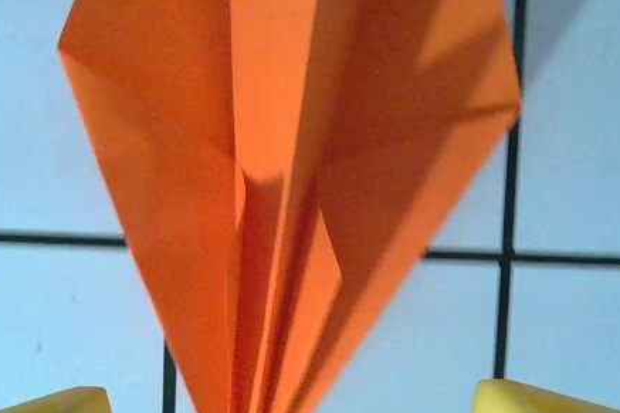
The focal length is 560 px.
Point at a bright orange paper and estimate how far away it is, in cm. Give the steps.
Pixel: (284, 202)
Endpoints: (114, 198), (511, 123)
Span in the image = √((511 - 114)² + (198 - 123)²) = 404 px
Actual span ≈ 10.7 cm
Depth = focal length × actual span / span in the image = 560 × 10.7 / 404 = 14.8 cm
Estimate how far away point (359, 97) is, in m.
0.15
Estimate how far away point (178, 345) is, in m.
0.15
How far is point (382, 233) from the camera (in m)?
0.15
